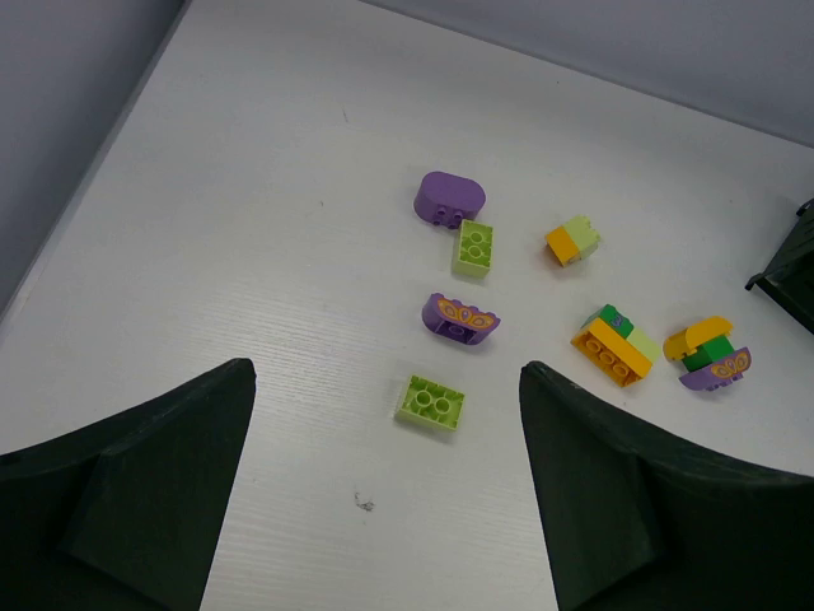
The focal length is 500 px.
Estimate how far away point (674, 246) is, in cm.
54.2
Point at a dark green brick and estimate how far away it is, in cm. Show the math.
Pixel: (716, 349)
Edges: (685, 364), (729, 342)
Size in pixels = √((729 − 685)² + (364 − 342)²) = 49 px
True size ≈ 4.4 cm
Distance = focal length × true size ÷ size in pixels = 500 × 4.4 ÷ 49 = 44.9 cm
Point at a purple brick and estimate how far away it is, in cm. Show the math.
Pixel: (448, 197)
Edges: (419, 193), (479, 209)
Size in pixels = √((479 − 419)² + (209 − 193)²) = 62 px
True size ≈ 5.8 cm
Distance = focal length × true size ÷ size in pixels = 500 × 5.8 ÷ 62 = 46.8 cm
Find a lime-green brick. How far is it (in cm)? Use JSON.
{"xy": [473, 245], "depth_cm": 45.9}
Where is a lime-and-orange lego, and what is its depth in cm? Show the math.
Pixel: (626, 365)
Edges: (582, 327), (640, 378)
Size in pixels = √((640 − 582)² + (378 − 327)²) = 77 px
True size ≈ 6.5 cm
Distance = focal length × true size ÷ size in pixels = 500 × 6.5 ÷ 77 = 42.2 cm
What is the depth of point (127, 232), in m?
0.412
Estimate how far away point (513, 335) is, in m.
0.451
